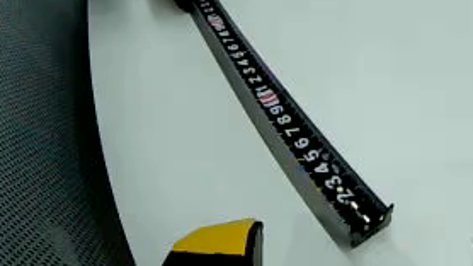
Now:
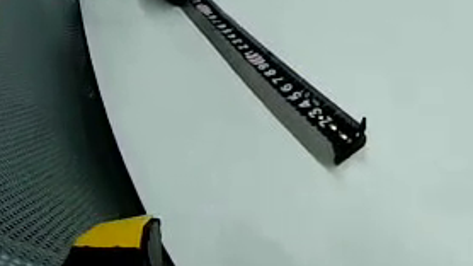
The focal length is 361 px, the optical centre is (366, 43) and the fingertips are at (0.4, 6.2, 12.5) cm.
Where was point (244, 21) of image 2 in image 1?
[256, 42]
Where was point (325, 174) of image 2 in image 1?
[338, 255]
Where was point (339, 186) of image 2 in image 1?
out of view
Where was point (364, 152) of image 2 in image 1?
[385, 231]
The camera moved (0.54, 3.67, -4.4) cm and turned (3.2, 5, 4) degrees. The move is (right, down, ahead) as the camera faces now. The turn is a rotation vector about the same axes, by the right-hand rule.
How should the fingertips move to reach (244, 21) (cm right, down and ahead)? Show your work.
Same point in image 1: (256, 42)
Lens distortion: small
Corrected for the turn = (256, 42) rotated by (-3.2, -5, -4) degrees = (221, 72)
Shift in y = 72 − 21 = 51 px
Pixels from centre = 72 − 43 = 29 px
Depth = (focal length × move down − pixels from centre × move ahead) / shift = (361 × 3.67 − 29 × (-4.4)) / 51 = (1324.87 − (-127.6)) / 51 = 1452.47 / 51 = 28.5 cm
Right of the camera ≈ -10.1 cm
Down from the camera ≈ -1.9 cm
From the fingertips = (right, down, depth) − fingertips = (-10.1, -1.9, 28.5) − (0.4, 6.2, 12.5) = (-10.5, -8.1, 16.0) cm
Between the fingers? no
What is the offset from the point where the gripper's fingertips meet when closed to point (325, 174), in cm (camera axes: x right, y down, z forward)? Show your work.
Same point in image 1: (338, 255)
Lens distortion: too large to triangulate
Depth ≈ 19.0 cm
Right of the camera ≈ -2.3 cm
Down from the camera ≈ 7.2 cm
From the fingertips = (right, down, depth) − fingertips = (-2.3, 7.2, 19.0) − (0.4, 6.2, 12.5) = (-2.7, 1.0, 6.5) cm
Between the fingers? no
